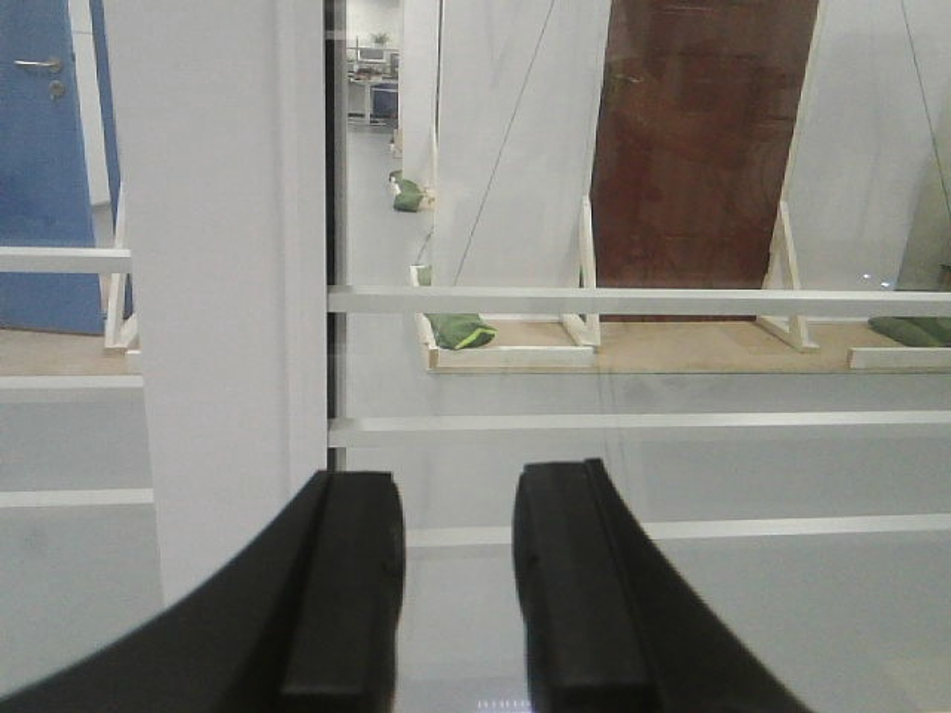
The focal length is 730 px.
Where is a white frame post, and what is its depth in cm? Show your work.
Location: (225, 297)
Opposite edges: (136, 302), (326, 296)
Apparent size = √((326 − 136)² + (302 − 296)²) = 190 px
Real size ≈ 8.3 cm
Depth = focal length × real size / apparent size = 730 × 8.3 / 190 = 31.9 cm
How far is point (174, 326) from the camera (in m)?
0.327
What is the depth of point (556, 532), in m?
0.096
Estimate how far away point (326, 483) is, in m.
0.109
